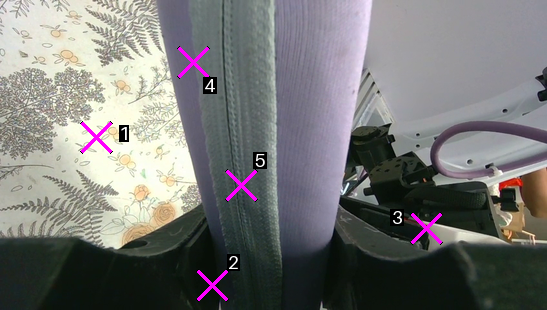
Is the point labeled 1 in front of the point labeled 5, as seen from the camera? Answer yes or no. no
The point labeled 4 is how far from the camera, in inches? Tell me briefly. It's about 2.4 inches away.
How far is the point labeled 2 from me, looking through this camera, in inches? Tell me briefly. Approximately 3.8 inches.
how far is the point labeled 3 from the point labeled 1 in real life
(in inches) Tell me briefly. That's roughly 13.6 inches.
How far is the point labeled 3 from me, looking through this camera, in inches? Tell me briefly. I'd estimate 7.9 inches.
